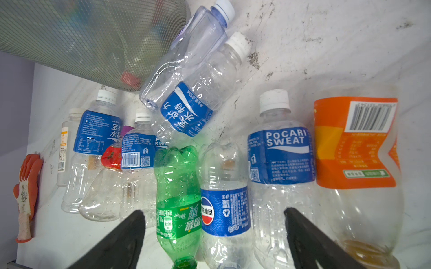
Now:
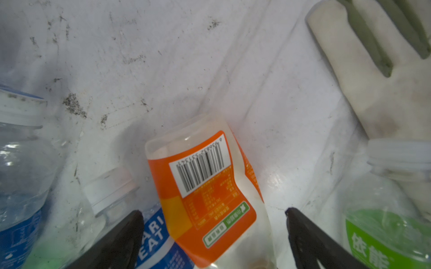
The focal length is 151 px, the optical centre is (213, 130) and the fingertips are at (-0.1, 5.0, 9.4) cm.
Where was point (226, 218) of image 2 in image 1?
[365, 170]
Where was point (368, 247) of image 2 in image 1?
out of view
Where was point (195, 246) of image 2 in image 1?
[336, 171]
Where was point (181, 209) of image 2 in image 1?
[336, 140]
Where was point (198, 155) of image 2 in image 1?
[374, 106]
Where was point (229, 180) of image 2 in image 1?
[374, 147]
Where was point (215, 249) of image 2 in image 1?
[350, 182]
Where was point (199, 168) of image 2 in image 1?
[368, 117]
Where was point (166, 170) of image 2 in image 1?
[344, 105]
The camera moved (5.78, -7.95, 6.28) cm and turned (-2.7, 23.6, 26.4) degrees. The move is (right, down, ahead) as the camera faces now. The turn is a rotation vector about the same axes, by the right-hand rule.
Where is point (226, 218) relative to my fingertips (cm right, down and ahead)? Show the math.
Match in image 1: (365, 170)
Lens distortion: small
Corrected for the turn = (365, 170) rotated by (2.7, -23.6, -26.4) degrees = (274, 112)
Disparity in y = 112 − 218 = -106 px
Pixels from centre = 112 − 130 = -18 px
Depth = (focal length × move down − pixels from centre × move ahead) ÷ disparity = (151 × (-7.95) − (-18) × 6.28) ÷ (-106) = (-1200.45 − (-113.04)) ÷ (-106) = -1087.41 ÷ (-106) = 10.3 cm
Right of the camera ≈ 0.9 cm
Down from the camera ≈ 5.6 cm
From the fingertips = (right, down, depth) − fingertips = (0.9, 5.6, 10.3) − (-0.1, 5.0, 9.4) = (1.0, 0.6, 0.9) cm
Between the fingers? maybe
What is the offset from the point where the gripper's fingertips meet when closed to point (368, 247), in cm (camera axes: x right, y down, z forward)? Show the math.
Match in image 1: out of view, so can't triangulate
Depth ≈ 11.3 cm
Right of the camera ≈ 11.6 cm
Down from the camera ≈ 8.2 cm
From the fingertips = (right, down, depth) − fingertips = (11.6, 8.2, 11.3) − (-0.1, 5.0, 9.4) = (11.7, 3.2, 1.9) cm
Between the fingers? no
